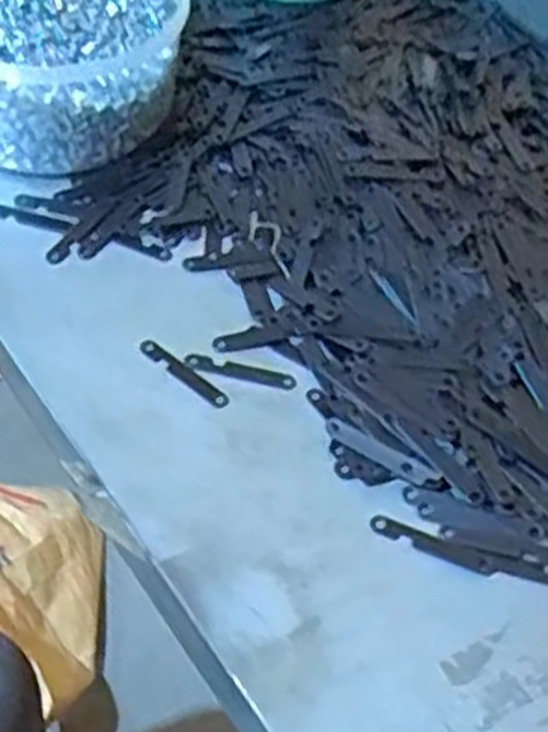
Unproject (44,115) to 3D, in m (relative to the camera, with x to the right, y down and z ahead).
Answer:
(-0.120, -0.128, 0.507)

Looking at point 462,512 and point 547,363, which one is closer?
point 462,512

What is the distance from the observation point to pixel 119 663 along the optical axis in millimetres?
1213

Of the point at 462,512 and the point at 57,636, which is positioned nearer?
the point at 462,512

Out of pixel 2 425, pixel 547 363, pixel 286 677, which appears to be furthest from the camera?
pixel 2 425

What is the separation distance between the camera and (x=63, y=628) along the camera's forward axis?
1.164 metres

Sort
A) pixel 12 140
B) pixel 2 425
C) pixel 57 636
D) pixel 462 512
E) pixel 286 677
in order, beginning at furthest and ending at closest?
pixel 2 425 → pixel 57 636 → pixel 12 140 → pixel 462 512 → pixel 286 677

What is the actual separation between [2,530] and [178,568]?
818 mm

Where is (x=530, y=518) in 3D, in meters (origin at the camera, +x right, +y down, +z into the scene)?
(0.108, 0.066, 0.419)

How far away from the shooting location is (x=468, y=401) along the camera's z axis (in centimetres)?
44.3

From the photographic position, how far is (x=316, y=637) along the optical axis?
0.376m

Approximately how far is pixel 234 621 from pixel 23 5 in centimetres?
36.5

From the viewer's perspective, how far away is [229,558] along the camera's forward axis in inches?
15.50

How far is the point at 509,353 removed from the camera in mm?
461

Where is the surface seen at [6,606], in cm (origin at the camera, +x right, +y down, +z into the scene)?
(-31.2, 28.0, 107.7)

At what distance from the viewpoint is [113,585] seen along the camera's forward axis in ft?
4.158

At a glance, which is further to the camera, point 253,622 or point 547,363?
point 547,363

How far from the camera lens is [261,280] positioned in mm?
495

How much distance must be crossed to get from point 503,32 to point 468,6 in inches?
1.49

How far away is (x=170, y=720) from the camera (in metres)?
1.163

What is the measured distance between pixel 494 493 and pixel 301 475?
82 mm

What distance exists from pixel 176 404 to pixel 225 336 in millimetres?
46

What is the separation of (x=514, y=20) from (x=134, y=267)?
32.5 cm
